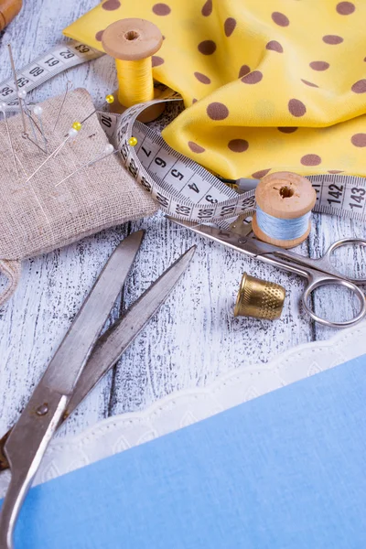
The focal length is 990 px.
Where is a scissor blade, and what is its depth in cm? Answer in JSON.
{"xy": [127, 330], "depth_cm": 42.9}
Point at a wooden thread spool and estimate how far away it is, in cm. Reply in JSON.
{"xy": [134, 63], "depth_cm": 49.0}
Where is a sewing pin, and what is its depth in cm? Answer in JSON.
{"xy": [18, 91], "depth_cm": 47.1}
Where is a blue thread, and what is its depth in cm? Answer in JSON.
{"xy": [282, 225], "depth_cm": 45.0}
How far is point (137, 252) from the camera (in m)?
0.463
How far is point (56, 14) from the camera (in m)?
0.582
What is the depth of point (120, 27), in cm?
49.4
